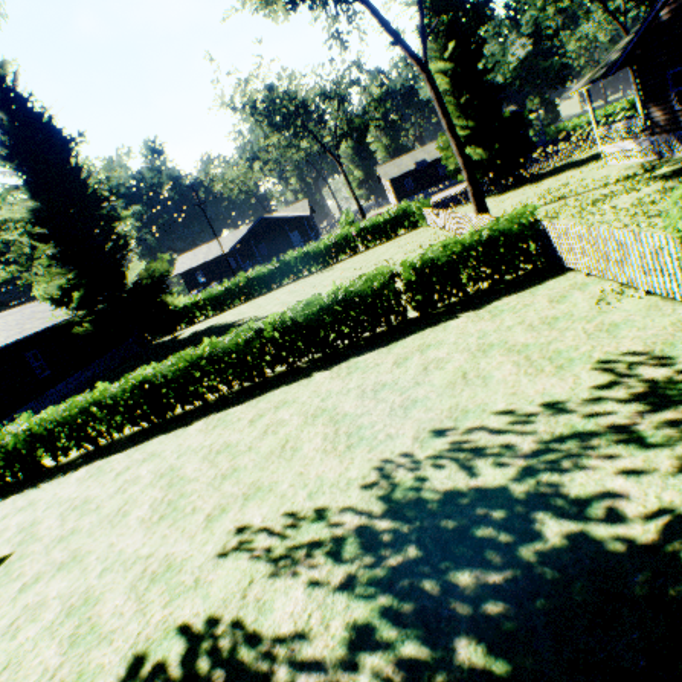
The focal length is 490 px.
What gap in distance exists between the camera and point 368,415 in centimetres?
1001

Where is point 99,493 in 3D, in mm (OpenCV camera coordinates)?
(-6081, 3842, 12280)

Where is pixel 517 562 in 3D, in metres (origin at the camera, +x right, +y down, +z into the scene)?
(1.85, 2.32, 5.16)

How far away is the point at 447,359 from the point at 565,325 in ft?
8.24

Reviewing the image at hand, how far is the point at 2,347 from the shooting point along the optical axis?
982 inches

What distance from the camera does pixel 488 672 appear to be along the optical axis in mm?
4230

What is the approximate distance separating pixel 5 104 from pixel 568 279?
109 feet

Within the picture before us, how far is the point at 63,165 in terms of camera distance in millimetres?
29533

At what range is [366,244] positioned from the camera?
39098mm

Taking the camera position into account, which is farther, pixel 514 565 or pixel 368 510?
pixel 368 510

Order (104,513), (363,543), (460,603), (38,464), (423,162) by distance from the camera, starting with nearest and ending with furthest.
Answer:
(460,603) < (363,543) < (104,513) < (38,464) < (423,162)

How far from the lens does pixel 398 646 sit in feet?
15.8

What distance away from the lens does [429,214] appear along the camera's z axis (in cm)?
3329

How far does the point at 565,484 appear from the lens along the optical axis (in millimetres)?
5926

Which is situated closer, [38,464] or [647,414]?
[647,414]

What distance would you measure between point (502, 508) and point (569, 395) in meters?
2.60

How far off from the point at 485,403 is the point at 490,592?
13.0 ft

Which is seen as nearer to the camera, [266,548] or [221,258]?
[266,548]

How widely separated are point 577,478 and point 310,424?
19.7ft

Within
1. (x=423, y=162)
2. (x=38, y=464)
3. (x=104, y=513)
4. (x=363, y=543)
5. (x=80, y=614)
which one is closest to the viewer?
(x=363, y=543)

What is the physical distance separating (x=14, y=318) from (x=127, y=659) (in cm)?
3235

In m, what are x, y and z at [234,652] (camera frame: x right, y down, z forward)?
(-1.22, 3.56, 5.61)

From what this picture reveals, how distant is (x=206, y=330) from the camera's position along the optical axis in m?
33.6
